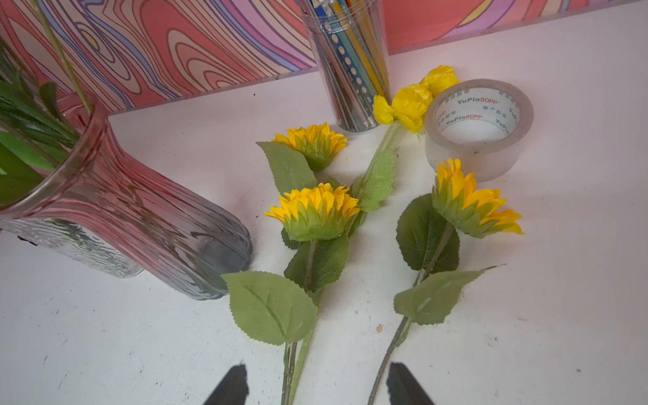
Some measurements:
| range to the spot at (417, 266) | 268mm. |
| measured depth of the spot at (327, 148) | 360mm. |
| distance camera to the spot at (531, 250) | 269mm. |
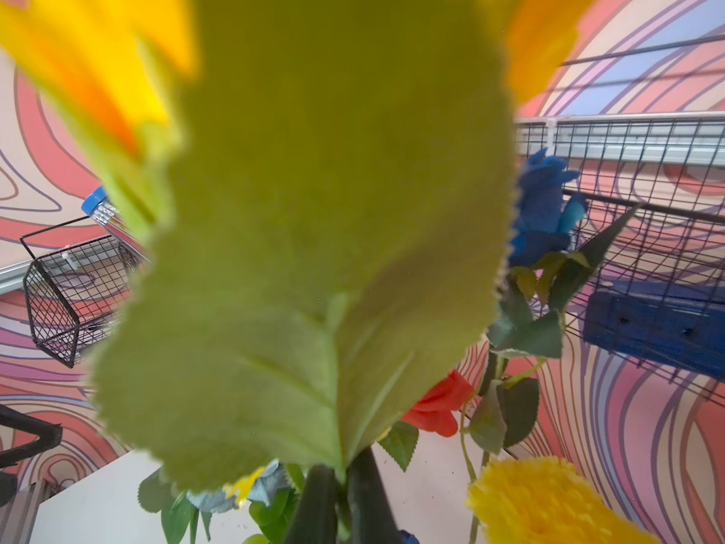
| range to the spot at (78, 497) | 520mm. |
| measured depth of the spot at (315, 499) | 66mm. |
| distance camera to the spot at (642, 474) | 384mm. |
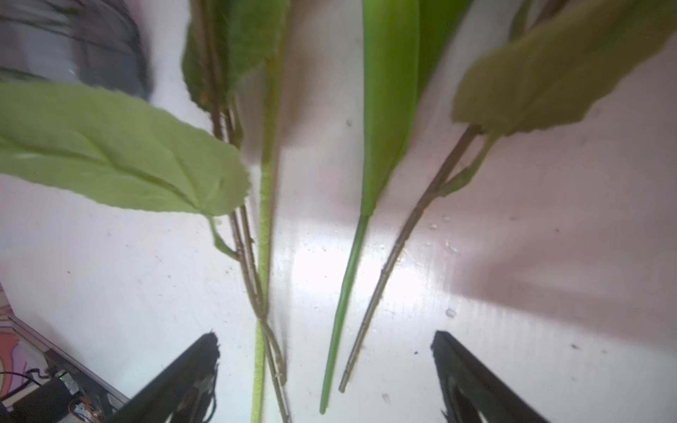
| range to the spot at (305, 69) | 114mm. |
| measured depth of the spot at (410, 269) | 120mm. |
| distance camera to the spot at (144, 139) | 82mm. |
